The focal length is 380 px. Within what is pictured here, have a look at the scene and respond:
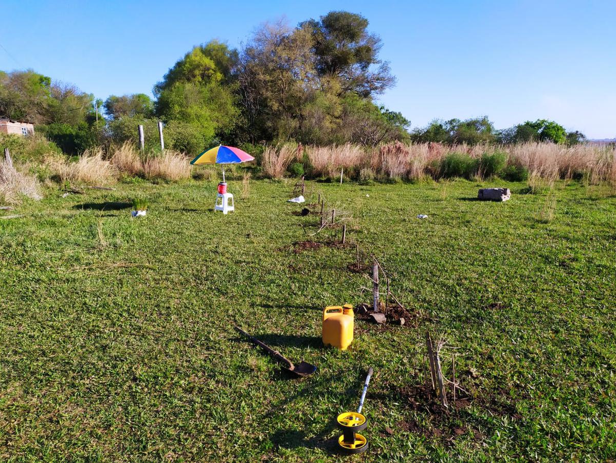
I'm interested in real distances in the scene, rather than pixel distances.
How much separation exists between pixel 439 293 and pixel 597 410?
168cm

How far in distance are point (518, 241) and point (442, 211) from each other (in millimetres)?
2342

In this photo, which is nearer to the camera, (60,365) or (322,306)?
(60,365)

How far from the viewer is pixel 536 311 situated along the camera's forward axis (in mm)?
3361

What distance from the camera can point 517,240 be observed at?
5.48m

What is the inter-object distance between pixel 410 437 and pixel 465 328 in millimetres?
1333

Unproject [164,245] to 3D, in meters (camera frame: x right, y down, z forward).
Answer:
(-2.07, 0.20, 5.46)

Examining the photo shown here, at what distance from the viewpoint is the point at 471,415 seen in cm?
217

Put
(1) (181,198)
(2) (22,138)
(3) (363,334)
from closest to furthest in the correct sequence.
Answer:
(3) (363,334)
(1) (181,198)
(2) (22,138)

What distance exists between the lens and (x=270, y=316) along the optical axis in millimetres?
3376

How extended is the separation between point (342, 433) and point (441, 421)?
578 millimetres

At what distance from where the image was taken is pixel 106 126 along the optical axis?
1506 centimetres

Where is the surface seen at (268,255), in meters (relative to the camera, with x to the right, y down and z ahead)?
(-0.53, 0.32, 5.05)

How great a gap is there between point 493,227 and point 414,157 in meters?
7.30

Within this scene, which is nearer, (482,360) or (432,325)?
(482,360)

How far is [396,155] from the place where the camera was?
1339cm

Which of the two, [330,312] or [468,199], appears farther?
[468,199]

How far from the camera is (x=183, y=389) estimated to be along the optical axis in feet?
8.00

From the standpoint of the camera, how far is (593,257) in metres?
4.68

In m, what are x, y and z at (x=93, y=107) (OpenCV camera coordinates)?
(-28.64, -16.46, 50.39)

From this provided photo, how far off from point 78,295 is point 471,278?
4.11m

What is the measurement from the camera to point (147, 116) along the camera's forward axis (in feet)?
72.5

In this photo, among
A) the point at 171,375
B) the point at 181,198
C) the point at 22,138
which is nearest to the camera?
the point at 171,375
